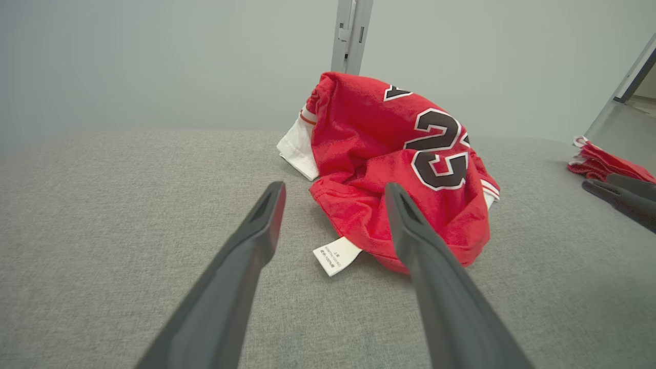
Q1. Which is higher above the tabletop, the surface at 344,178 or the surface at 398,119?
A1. surface at 398,119

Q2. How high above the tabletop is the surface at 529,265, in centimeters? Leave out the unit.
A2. 0.0

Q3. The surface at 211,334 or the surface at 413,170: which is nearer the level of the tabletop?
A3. surface at 413,170

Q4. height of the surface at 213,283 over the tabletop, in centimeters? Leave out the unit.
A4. 12.0

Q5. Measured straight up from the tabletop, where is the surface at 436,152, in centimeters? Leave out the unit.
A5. 7.1

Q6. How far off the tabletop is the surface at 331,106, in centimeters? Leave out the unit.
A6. 8.8

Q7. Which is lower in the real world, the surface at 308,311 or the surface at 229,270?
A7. surface at 308,311

